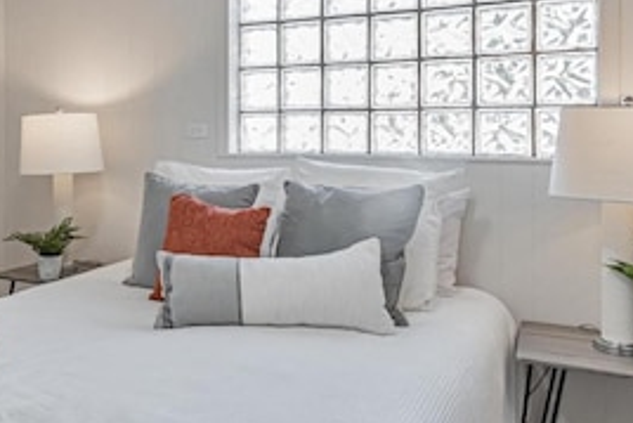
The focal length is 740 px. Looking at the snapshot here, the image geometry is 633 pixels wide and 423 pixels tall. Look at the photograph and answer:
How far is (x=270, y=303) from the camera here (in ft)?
7.37

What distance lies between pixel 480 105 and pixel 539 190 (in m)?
0.41

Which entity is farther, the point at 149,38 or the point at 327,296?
the point at 149,38

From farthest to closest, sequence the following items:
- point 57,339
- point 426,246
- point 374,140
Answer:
point 374,140 → point 426,246 → point 57,339

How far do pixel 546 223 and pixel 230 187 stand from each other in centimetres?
116

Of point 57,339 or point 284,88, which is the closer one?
point 57,339

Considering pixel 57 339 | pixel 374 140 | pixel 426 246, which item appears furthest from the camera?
pixel 374 140

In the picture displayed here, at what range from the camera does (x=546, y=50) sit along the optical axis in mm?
2953

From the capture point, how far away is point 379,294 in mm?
2303

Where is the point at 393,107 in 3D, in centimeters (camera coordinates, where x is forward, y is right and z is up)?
(319, 30, 44)

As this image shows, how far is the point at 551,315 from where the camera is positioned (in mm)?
2905

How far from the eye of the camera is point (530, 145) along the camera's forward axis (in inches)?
118

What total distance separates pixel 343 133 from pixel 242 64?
581 mm

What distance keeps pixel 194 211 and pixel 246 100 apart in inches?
36.9

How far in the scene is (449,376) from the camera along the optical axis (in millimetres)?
1939

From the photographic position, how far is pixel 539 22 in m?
2.95

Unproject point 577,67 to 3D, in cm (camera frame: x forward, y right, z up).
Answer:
(293, 93, 54)

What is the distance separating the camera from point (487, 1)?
9.86 feet

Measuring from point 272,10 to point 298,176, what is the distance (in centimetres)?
86

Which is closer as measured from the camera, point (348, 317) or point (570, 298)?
point (348, 317)

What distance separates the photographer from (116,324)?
2.22m

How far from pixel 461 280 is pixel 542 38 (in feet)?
3.14

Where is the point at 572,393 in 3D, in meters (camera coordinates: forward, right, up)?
(2.91, 0.88, -0.64)
